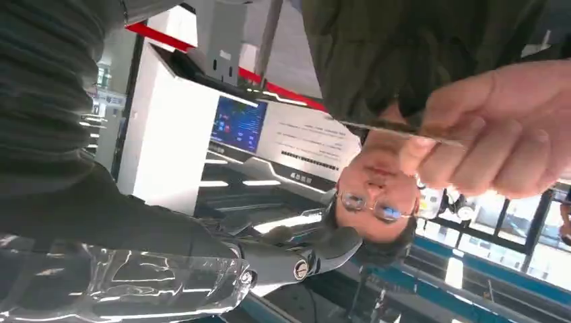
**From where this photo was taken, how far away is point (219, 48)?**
Depth: 1.36 meters.

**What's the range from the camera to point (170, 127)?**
Approximately 3.47 meters.

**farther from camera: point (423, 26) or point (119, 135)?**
Point (119, 135) is deeper.

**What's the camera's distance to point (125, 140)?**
3.43 meters or so.

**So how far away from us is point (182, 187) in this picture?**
3.82 meters or so.

